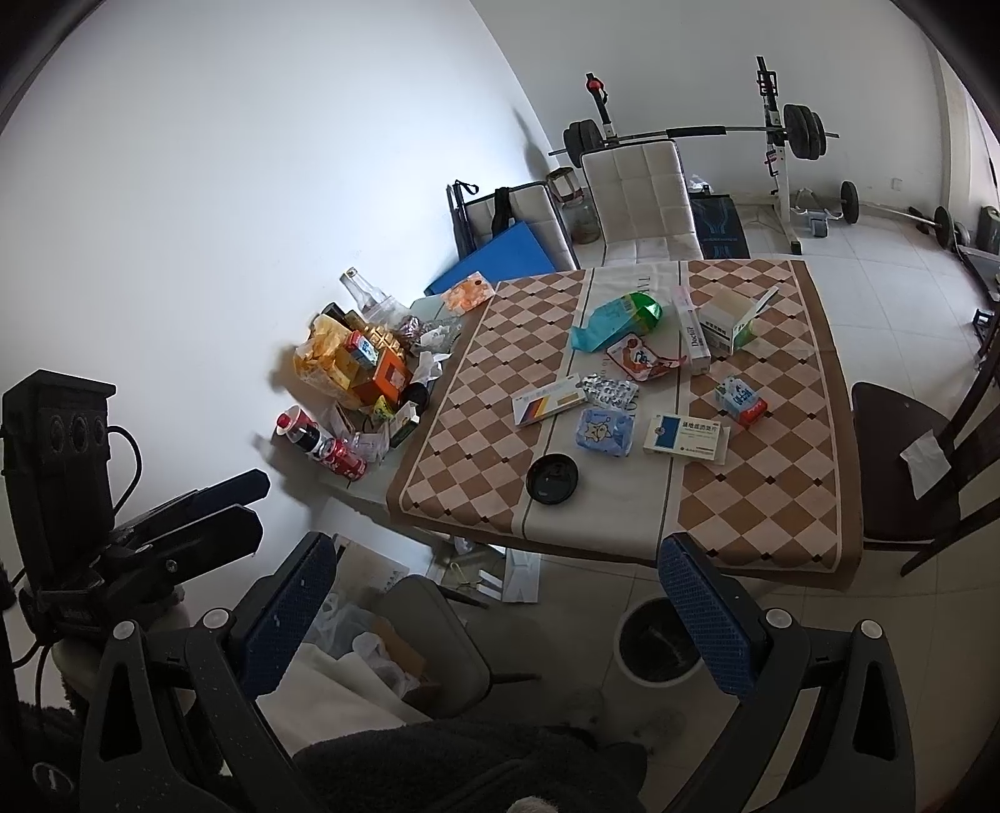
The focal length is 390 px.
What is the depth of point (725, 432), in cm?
53.1
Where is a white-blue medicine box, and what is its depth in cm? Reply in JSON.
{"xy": [686, 438], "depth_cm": 55.2}
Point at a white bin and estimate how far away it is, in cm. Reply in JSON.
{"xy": [657, 638], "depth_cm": 87.7}
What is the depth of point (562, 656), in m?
1.043
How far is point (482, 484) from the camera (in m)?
0.691
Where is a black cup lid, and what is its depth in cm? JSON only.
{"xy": [552, 479], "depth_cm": 62.9}
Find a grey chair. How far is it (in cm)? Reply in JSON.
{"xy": [432, 638], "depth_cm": 83.4}
